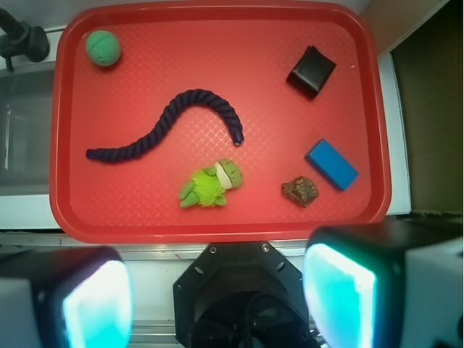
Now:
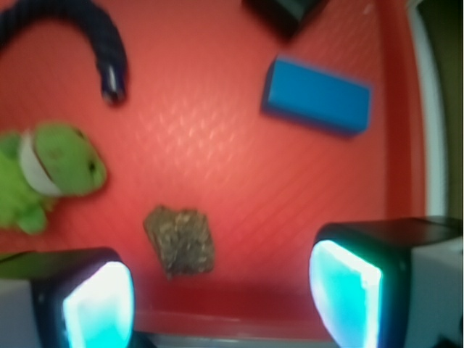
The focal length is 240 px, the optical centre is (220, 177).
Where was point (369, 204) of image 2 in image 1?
[363, 172]
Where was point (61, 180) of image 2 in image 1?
[234, 182]
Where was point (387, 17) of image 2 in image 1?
[363, 71]
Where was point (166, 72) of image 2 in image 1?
[257, 126]
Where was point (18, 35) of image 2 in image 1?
[180, 116]
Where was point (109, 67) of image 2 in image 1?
[236, 129]
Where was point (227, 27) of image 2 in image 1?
[281, 97]
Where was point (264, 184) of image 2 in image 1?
[311, 170]
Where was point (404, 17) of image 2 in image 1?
[373, 70]
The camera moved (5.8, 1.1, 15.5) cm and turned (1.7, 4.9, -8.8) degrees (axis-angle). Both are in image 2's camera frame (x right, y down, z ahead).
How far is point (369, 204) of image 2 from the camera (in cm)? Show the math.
Same point in image 1: (363, 172)
Lens distortion: too large to triangulate
Depth ≈ 13.6 cm
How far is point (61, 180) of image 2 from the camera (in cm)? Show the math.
Same point in image 1: (234, 182)
Lens distortion: too large to triangulate
Depth ≈ 9.6 cm
